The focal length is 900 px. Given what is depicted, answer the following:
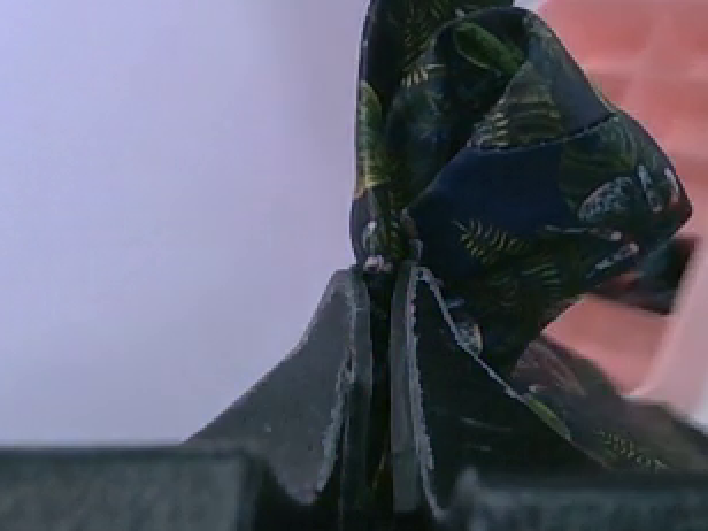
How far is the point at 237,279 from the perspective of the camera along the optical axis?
0.694 metres

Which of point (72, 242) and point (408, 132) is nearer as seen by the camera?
point (408, 132)

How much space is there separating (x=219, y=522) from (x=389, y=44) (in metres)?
0.117

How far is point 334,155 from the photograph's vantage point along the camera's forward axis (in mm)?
747

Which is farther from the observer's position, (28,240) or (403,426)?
(28,240)

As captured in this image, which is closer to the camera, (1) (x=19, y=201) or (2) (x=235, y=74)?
(1) (x=19, y=201)

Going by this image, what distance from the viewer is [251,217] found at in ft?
2.289

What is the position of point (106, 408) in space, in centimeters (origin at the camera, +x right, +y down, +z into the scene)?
(-16.7, 9.5, 63.3)

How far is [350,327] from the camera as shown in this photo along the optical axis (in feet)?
0.381

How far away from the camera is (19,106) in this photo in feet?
1.865

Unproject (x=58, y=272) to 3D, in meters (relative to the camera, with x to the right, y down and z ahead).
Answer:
(-0.191, 0.003, 0.598)

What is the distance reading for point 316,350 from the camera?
0.108 metres

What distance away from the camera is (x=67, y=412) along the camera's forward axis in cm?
61.3

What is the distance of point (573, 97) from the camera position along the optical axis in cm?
13.7

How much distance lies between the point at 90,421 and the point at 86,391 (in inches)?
0.84

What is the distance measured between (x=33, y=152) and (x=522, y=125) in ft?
1.636

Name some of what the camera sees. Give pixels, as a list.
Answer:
- unrolled tie (506, 141)

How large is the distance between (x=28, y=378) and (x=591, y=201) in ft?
1.706
